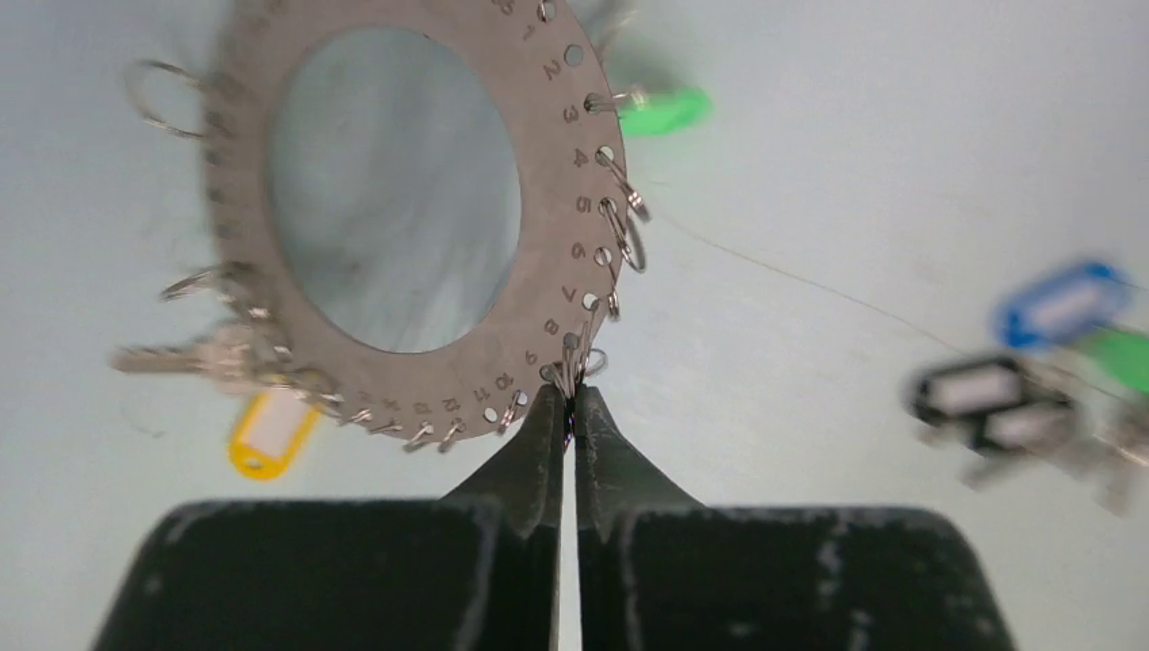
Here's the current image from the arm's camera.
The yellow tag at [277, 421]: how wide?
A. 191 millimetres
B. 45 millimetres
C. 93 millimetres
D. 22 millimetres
D

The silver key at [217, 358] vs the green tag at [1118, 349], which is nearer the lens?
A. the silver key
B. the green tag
A

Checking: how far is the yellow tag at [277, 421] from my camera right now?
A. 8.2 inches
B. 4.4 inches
A

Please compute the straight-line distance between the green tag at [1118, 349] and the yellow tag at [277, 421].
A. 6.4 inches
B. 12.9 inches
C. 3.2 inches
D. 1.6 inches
B

